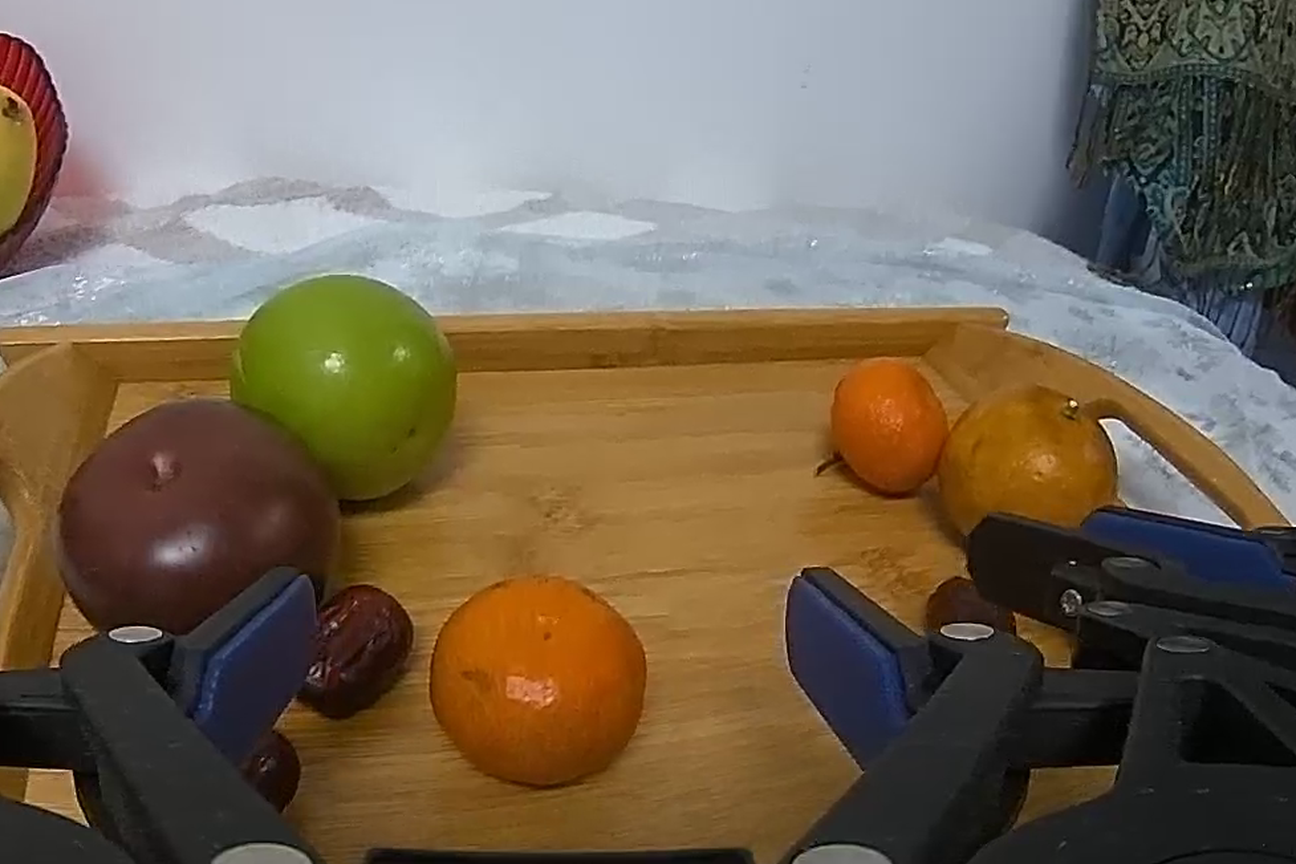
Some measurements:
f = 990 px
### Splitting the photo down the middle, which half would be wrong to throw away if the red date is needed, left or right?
Left

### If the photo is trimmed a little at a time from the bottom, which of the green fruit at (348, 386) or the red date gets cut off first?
The red date

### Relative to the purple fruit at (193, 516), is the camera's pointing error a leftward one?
No

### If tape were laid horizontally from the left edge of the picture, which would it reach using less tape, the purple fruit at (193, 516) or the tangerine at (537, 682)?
The purple fruit

